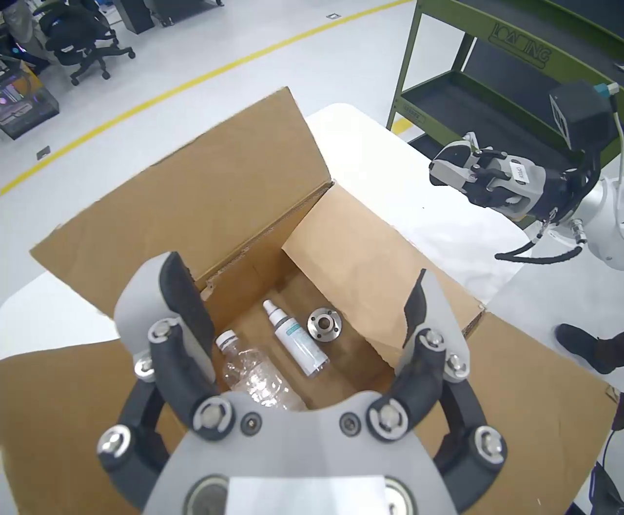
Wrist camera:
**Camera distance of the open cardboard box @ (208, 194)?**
Approximately 24.1 centimetres.

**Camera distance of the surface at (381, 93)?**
Approximately 161.4 centimetres.

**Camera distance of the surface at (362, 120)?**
Approximately 59.3 centimetres.

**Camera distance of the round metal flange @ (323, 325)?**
Approximately 37.9 centimetres.

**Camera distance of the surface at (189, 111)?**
Approximately 162.9 centimetres.

